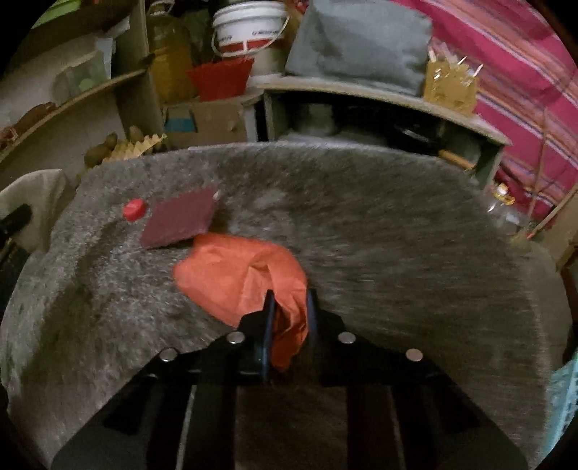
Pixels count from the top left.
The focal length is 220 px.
Compute the norm of the vector from the spot at pixel <221, 102> to the spot at pixel <389, 218>. Report lengths in mm. Approximately 563 mm
From this vantage point, how far off is the spot at pixel <389, 218> (mm)? Approximately 196 mm
In terms of distance from the camera, by what margin does the spot at pixel <254, 140> exceed the spot at pixel <349, 335> (mm)? Approximately 519 mm
Along the viewing direction, how far away is the spot at pixel <460, 331> (mm)? Approximately 114 mm
Give an estimate of the distance between the spot at pixel <254, 140> and the spot at pixel <460, 331>. Report lengths in mm. Approximately 638 mm
Looking at this photo, what's the depth of the spot at pixel <460, 302> (mm)? Approximately 130 mm
